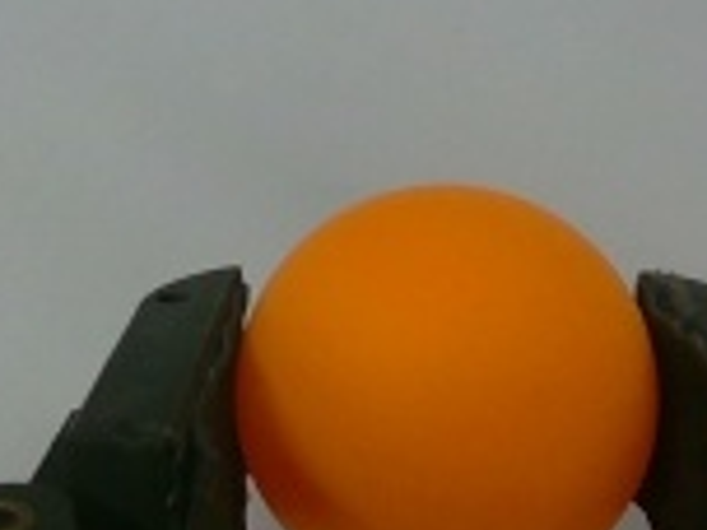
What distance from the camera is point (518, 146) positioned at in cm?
16.6

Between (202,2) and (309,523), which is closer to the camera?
(309,523)

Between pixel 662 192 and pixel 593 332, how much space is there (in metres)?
0.09

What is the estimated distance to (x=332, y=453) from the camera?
79 mm

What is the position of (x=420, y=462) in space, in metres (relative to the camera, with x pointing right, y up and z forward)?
(0.005, -0.015, 0.075)

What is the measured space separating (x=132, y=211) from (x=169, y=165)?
0.034ft

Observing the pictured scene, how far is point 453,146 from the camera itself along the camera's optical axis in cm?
16.6

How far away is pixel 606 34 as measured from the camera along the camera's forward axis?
0.583 ft

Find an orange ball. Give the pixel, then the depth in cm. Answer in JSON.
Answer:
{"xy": [444, 388], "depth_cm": 7.6}

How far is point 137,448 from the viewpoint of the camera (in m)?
0.07

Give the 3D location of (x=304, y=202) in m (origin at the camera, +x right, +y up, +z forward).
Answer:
(-0.008, 0.010, 0.161)

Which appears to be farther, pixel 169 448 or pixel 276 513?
pixel 276 513

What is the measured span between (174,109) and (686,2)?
3.63 inches

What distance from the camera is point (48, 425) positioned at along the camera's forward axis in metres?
0.14

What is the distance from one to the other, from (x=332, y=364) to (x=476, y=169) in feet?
0.30

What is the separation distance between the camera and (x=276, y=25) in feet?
0.59

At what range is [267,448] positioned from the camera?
0.08 meters

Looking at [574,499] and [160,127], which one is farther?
[160,127]
